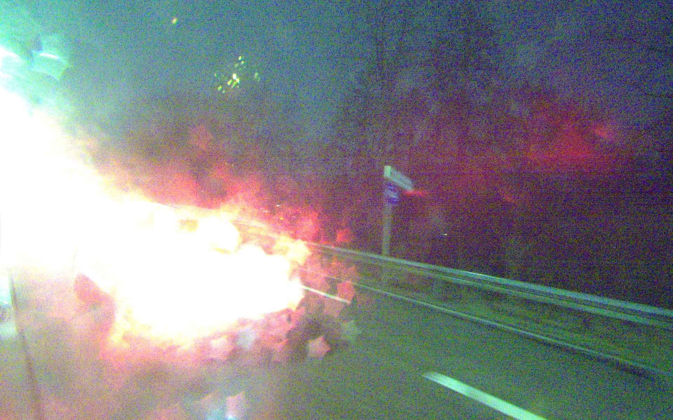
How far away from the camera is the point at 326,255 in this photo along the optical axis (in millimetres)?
10993

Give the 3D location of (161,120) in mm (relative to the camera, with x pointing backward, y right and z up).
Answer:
(-36541, -18655, 10046)

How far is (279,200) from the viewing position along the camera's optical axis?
1991cm

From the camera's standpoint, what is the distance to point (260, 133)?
21059 millimetres

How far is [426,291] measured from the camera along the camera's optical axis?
9.44 m

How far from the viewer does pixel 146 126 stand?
134 ft

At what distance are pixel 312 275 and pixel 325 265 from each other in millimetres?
1424

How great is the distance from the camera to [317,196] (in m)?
25.9

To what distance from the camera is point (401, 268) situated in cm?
875

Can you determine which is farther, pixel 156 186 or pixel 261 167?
pixel 156 186

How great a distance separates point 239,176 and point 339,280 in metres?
14.4

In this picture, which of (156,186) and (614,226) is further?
(156,186)

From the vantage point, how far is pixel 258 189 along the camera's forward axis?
2262 centimetres

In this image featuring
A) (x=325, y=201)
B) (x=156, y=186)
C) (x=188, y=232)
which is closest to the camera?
(x=188, y=232)

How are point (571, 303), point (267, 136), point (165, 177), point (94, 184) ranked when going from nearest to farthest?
1. point (571, 303)
2. point (267, 136)
3. point (165, 177)
4. point (94, 184)

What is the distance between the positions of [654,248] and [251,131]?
735 inches

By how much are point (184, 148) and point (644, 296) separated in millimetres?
29687

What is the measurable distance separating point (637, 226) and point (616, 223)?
0.63 m

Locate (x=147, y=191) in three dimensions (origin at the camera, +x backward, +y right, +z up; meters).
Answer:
(-36.99, -20.43, 2.85)

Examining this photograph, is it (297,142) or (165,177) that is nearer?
(297,142)

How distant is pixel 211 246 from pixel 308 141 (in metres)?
19.8

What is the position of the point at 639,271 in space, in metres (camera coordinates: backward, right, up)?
(-9.65, 8.40, -1.41)

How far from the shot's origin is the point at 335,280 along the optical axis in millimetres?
9768
